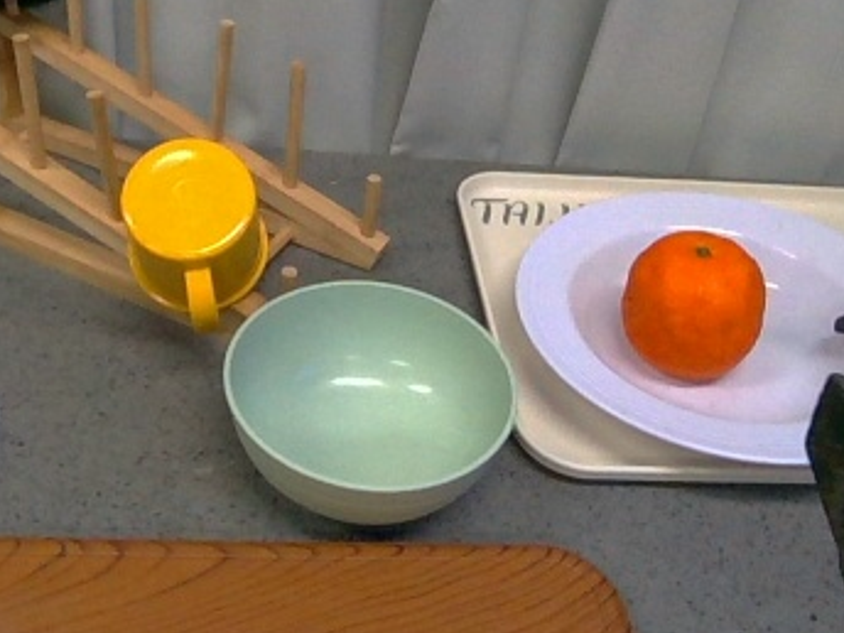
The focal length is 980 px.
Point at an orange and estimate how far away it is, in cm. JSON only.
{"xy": [693, 300], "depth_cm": 50.3}
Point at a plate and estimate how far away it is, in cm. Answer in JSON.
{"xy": [749, 415], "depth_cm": 52.4}
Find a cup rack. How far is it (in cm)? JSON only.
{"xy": [1, 136], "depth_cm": 57.8}
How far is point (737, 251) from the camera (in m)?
0.521
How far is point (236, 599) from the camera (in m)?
0.403
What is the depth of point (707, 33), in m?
0.674
